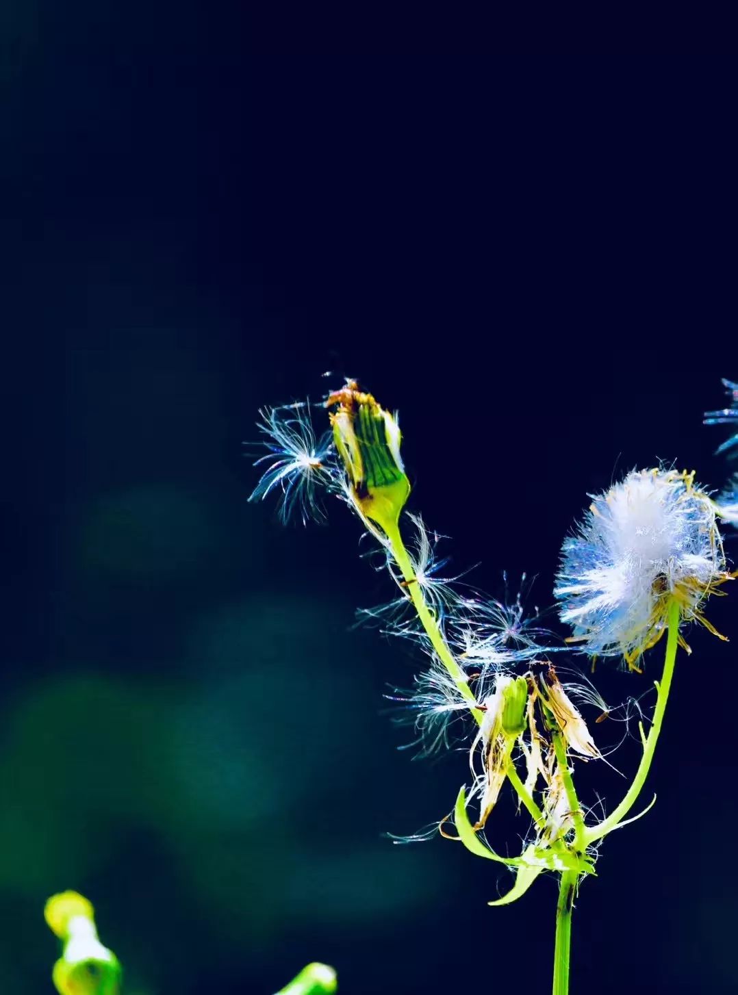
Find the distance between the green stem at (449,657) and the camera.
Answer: roughly 9.4cm
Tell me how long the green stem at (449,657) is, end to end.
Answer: roughly 2.2cm
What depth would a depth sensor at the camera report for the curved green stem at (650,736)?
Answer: roughly 9.1cm
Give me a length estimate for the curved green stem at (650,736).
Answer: roughly 1.5cm
